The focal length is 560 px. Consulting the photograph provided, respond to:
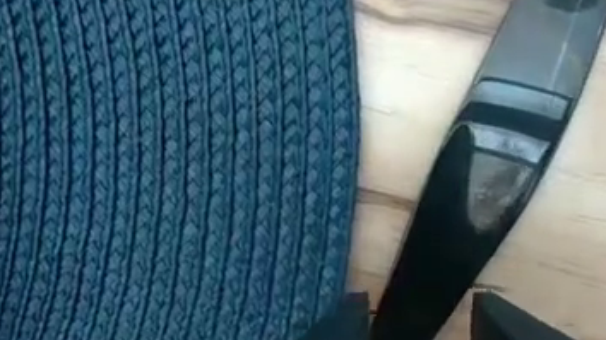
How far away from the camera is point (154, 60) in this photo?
119 millimetres

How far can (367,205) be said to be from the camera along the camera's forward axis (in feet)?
0.372

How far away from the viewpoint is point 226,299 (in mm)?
117

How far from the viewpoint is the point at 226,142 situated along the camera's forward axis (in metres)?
0.117

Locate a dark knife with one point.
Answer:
[500, 163]

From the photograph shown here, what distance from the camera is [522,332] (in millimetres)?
79

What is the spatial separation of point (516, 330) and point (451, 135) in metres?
0.044

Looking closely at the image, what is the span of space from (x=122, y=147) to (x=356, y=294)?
0.059 meters

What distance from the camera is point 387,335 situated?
4.40 inches

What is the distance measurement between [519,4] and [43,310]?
0.387ft

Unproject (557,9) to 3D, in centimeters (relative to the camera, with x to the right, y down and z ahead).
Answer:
(5.0, -3.2, 10.7)

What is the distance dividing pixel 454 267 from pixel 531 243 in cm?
1.6

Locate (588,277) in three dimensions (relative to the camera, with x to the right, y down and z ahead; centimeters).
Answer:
(5.8, 2.2, 10.5)

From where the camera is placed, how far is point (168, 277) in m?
0.119

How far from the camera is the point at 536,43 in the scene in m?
0.107

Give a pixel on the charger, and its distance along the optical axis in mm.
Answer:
[124, 163], 122 mm
